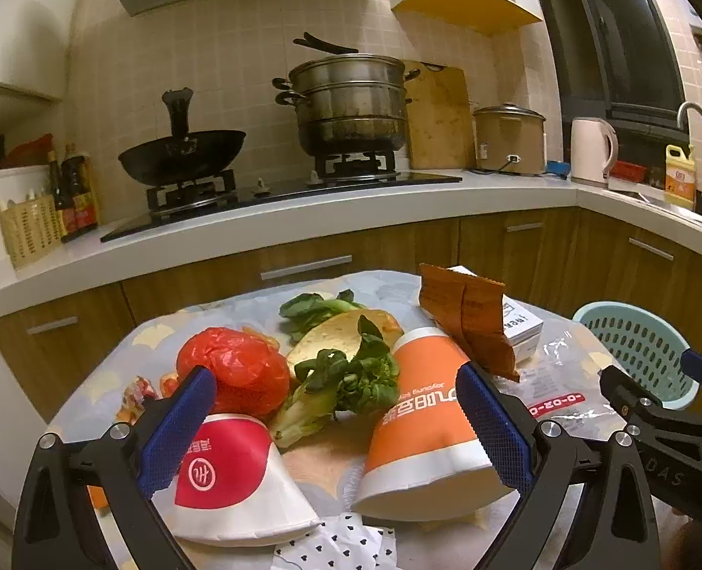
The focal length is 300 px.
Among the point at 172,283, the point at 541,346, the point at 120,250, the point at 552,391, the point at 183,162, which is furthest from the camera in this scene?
the point at 183,162

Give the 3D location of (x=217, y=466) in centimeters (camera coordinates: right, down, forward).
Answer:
(-7.1, 9.9, 13.0)

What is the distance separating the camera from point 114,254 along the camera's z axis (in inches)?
13.08

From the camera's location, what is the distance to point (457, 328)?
0.19 m

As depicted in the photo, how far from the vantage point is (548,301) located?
2.494 feet

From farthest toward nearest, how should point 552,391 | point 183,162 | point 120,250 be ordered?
point 183,162 > point 120,250 > point 552,391

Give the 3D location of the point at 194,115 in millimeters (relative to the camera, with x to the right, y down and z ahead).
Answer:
(-489, -538, 744)

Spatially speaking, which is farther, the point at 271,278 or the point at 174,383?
the point at 271,278

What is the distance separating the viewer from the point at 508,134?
0.79 metres

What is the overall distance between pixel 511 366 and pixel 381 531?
0.482 feet

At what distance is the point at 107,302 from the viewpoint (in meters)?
0.35

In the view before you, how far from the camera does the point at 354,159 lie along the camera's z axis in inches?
28.40

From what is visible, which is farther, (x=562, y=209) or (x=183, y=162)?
(x=562, y=209)

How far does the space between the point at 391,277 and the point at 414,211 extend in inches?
5.77

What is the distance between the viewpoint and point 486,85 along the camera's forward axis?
3.365 feet

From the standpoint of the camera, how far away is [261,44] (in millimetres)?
721

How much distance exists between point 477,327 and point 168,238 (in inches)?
15.38

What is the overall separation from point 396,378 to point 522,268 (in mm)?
631

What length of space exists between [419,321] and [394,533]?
0.22m

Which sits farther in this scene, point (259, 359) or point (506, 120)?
point (506, 120)

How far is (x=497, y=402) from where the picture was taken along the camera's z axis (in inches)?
3.21

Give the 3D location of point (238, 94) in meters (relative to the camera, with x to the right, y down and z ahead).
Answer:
(-0.352, -0.611, 0.768)

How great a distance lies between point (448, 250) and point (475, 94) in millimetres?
964
